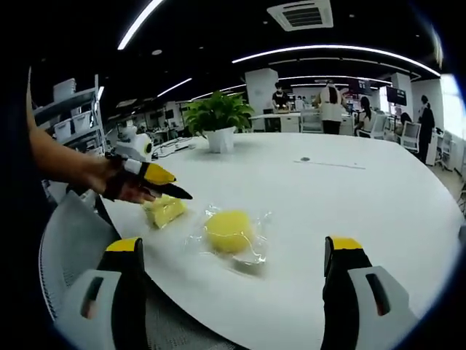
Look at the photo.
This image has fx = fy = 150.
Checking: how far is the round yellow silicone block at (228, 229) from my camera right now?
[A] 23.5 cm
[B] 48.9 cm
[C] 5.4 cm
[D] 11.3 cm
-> [A] 23.5 cm
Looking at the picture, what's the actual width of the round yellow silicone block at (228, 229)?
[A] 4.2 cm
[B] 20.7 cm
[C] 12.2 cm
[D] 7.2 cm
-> [D] 7.2 cm
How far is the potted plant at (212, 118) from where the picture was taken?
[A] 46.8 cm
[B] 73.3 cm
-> [B] 73.3 cm
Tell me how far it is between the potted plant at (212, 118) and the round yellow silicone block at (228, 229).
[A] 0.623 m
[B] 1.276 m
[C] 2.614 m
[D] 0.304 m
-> [A] 0.623 m
